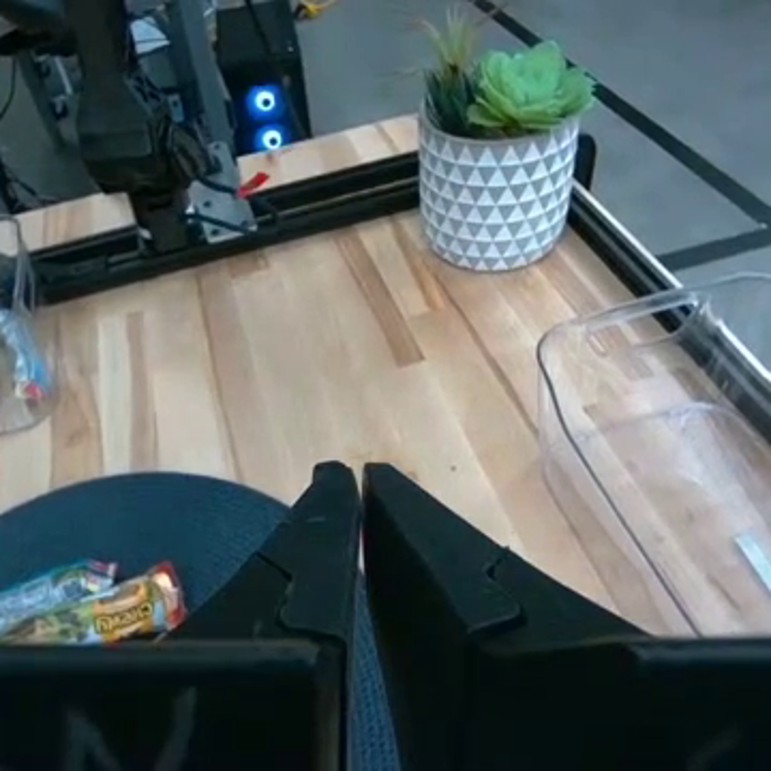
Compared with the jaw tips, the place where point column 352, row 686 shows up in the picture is lower.
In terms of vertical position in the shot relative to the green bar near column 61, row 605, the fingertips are further up.
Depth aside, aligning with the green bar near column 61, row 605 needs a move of 15.1cm to the left and 20.6cm down.
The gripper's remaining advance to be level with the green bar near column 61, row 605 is 23.4cm.
